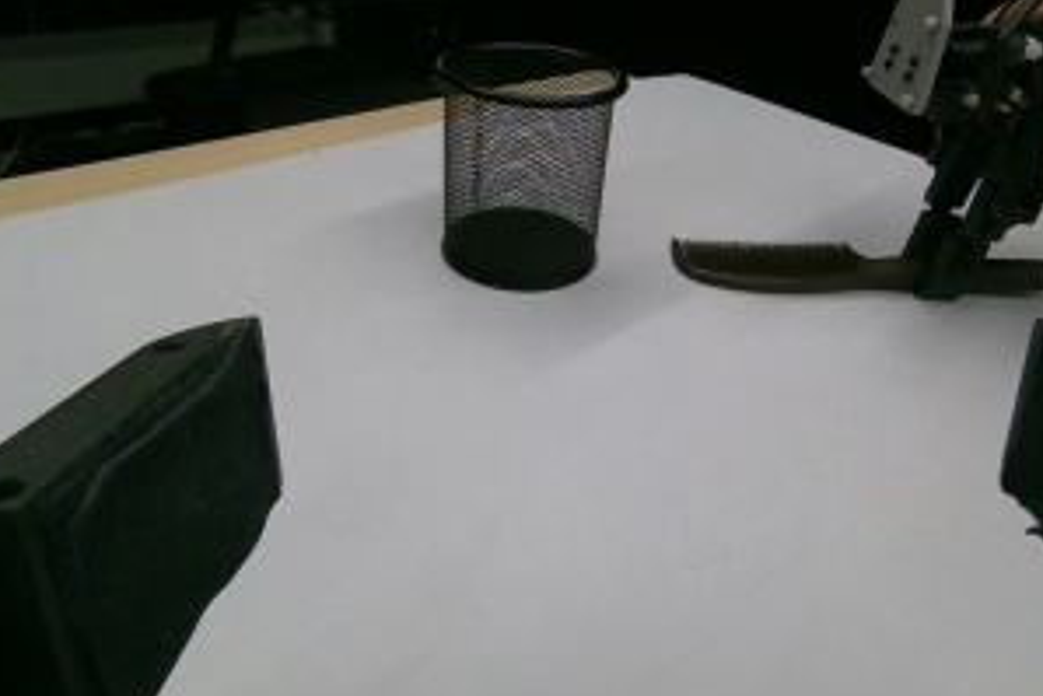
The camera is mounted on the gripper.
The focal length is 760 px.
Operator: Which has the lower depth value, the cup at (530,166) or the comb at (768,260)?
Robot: cup
